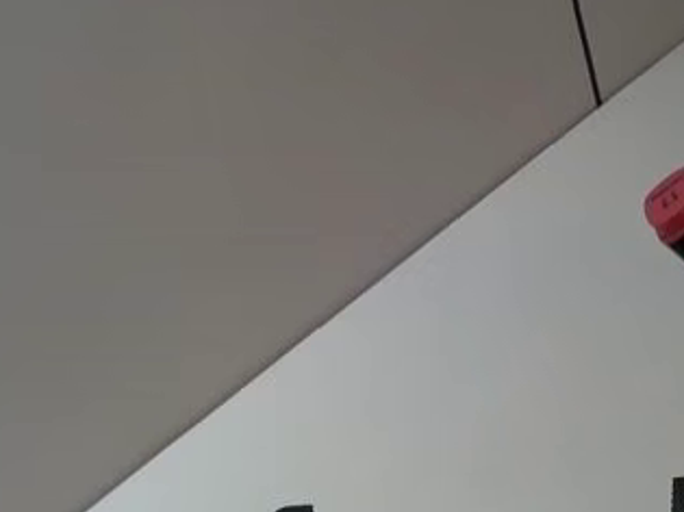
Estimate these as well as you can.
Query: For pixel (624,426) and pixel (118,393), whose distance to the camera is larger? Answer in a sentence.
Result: Pixel (118,393) is deeper.
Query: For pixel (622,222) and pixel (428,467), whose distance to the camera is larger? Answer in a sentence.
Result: Pixel (622,222) is deeper.
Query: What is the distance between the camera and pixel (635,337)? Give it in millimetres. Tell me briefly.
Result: Maybe 348 millimetres.
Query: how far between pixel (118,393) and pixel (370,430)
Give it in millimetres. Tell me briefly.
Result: roughly 107 millimetres
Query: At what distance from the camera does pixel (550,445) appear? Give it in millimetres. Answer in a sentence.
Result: It's 321 millimetres away.
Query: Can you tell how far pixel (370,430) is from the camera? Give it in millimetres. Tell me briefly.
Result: Approximately 360 millimetres.
